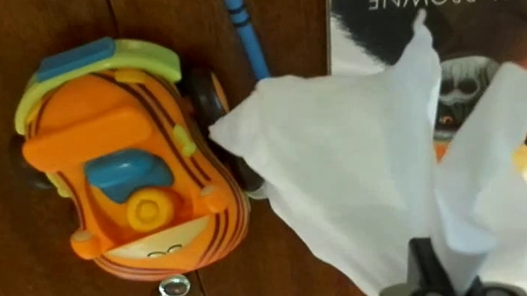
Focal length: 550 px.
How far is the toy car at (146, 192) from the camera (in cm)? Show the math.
Physical size ~ 11.3 cm
Edge pixels: (83, 45), (181, 273)
Size in pixels = sqrt((181 - 83)**2 + (273 - 45)**2) = 248 px
Depth = focal length * physical size / size in pixels = 550 * 11.3 / 248 = 25.1 cm
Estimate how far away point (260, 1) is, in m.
0.25
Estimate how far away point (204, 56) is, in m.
0.26
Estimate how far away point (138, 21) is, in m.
0.25
